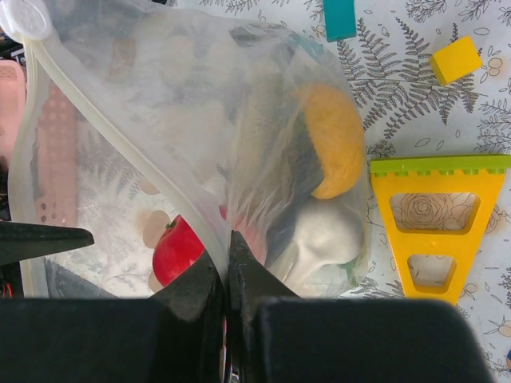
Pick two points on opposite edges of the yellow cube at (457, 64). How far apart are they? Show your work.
Actual span ≈ 2.4 cm
Edges: (447, 46), (463, 75)
Span in the image = √((463 - 447)² + (75 - 46)²) = 33 px
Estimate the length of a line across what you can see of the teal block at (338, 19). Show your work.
Actual span ≈ 2.4 cm
Edges: (325, 21), (355, 18)
Span in the image = √((355 - 325)² + (21 - 18)²) = 30 px
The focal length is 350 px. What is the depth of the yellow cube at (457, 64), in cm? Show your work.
Depth = focal length × actual span / span in the image = 350 × 2.4 / 33 = 25.5 cm
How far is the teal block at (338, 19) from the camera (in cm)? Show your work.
Depth = focal length × actual span / span in the image = 350 × 2.4 / 30 = 28.0 cm
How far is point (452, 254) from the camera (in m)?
0.288
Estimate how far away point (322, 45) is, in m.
0.310
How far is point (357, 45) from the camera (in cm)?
30.0
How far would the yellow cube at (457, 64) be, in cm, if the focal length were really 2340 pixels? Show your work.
Depth = focal length × actual span / span in the image = 2340 × 2.4 / 33 = 170.2 cm
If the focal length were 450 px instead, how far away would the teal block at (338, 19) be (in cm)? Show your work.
Depth = focal length × actual span / span in the image = 450 × 2.4 / 30 = 36.0 cm
